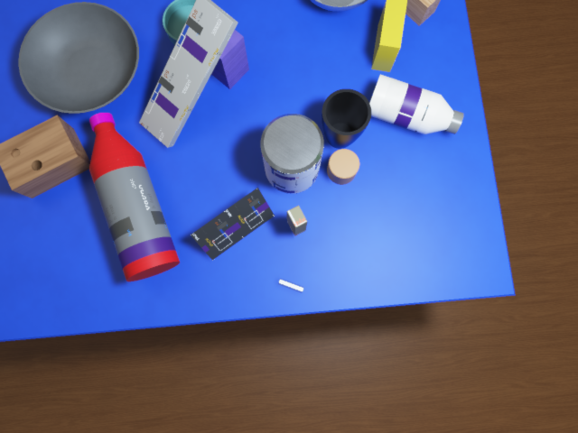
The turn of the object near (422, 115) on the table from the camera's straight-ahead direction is 69°.
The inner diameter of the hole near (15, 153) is 0.012 m.
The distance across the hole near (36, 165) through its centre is 0.014 m.
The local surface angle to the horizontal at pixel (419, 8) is 90°.
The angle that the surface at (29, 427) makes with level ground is 0°.
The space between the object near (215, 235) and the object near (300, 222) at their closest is 0.019 m.
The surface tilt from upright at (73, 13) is 34°.
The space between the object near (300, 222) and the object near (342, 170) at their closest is 0.068 m.
